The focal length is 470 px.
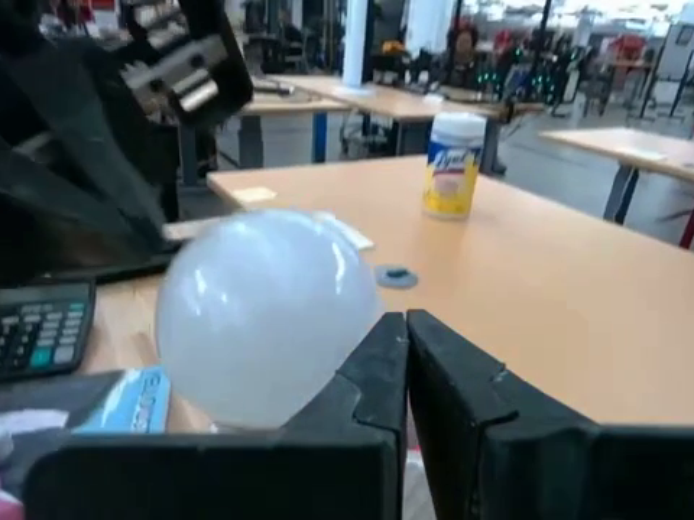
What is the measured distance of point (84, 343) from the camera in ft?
1.690

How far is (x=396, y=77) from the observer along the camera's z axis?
11.372 feet

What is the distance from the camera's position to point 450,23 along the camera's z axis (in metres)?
3.664

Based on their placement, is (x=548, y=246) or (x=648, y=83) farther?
(x=648, y=83)

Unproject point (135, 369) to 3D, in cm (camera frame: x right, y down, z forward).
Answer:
(-22.6, 11.6, 50.4)

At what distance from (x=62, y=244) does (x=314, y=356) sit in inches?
3.40

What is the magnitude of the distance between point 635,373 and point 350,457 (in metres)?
0.636

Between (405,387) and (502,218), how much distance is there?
3.251ft

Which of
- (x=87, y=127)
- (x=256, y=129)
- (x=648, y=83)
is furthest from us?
(x=648, y=83)

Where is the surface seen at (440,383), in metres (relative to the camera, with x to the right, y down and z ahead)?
(0.015, 0.020, 0.074)

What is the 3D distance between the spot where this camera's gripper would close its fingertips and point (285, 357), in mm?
30

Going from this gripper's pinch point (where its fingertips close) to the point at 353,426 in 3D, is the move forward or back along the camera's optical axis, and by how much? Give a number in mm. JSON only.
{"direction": "back", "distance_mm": 51}

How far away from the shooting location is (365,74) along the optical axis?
9.707 feet

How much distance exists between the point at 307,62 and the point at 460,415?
16.790 ft

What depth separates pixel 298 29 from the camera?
4.739 metres

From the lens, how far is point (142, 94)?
0.177m

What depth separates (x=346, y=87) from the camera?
2989 mm

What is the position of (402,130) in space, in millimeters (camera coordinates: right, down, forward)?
(311, -720, 2597)

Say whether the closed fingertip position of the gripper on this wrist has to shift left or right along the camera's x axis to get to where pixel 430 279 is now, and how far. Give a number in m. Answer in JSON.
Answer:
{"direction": "right", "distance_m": 0.118}

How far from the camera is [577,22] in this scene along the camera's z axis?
15.435 ft

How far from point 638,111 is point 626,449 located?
19.436 ft

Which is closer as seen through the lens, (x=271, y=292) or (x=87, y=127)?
(x=271, y=292)

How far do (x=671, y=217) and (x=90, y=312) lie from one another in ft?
12.022

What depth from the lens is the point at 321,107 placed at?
2085 mm

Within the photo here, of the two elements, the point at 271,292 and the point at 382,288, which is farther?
the point at 382,288

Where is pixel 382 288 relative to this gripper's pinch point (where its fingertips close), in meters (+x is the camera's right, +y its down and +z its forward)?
(0.041, 0.025, 0.596)

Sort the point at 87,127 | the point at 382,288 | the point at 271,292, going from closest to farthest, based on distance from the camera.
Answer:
the point at 271,292, the point at 87,127, the point at 382,288
